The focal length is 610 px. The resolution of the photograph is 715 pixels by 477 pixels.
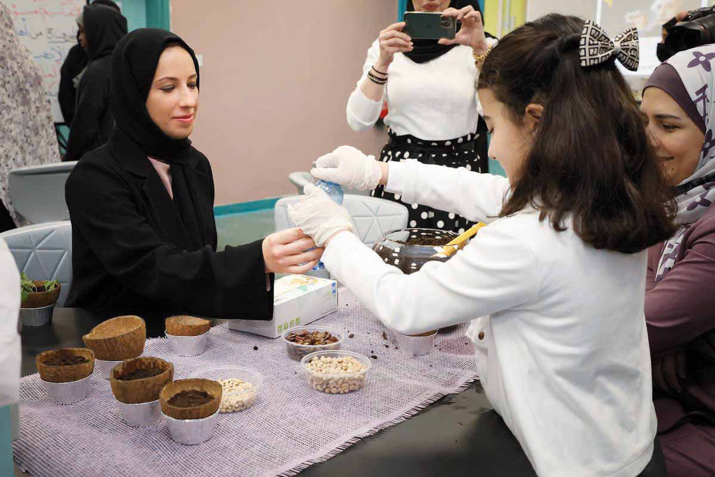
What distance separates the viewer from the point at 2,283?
663mm

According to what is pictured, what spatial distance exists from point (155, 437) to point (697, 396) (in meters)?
1.09

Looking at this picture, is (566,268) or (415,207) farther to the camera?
(415,207)

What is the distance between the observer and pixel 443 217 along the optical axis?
2420 millimetres

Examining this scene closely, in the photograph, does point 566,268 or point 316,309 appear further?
point 316,309

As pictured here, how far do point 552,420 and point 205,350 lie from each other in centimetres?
68

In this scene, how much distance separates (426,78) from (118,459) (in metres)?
1.90

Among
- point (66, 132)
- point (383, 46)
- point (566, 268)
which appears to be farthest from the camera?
point (66, 132)

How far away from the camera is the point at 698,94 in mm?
1499

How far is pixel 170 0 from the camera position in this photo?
4906 mm

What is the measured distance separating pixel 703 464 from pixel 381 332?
0.68m

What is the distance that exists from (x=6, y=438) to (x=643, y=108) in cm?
160

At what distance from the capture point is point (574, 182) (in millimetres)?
920

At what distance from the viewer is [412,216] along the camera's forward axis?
248 centimetres

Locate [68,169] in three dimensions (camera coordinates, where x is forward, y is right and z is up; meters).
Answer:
(2.77, -1.31, 0.31)

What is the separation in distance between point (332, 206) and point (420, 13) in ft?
4.64

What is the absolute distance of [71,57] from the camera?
387 centimetres

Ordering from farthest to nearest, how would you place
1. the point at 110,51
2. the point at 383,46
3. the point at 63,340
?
the point at 110,51
the point at 383,46
the point at 63,340

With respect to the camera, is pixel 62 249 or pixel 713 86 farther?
pixel 62 249

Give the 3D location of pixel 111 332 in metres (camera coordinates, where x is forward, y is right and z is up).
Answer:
(1.14, -0.46, -0.18)

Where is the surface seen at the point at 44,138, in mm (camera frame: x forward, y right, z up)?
(3027, -1551, 495)

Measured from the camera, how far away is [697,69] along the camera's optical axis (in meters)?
1.52

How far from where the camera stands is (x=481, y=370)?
1.06 meters
